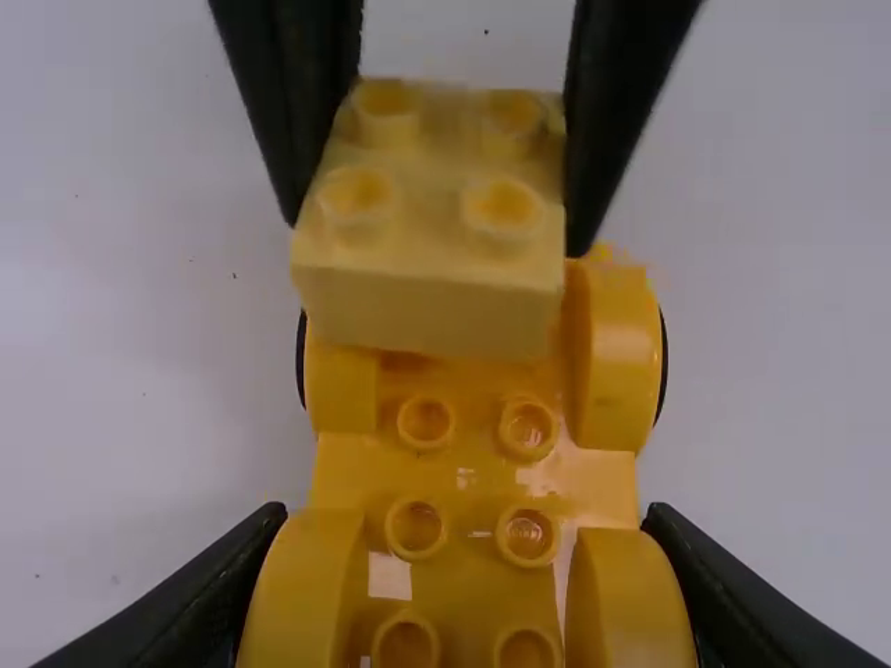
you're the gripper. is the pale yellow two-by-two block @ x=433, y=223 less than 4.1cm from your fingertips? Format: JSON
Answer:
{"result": false}
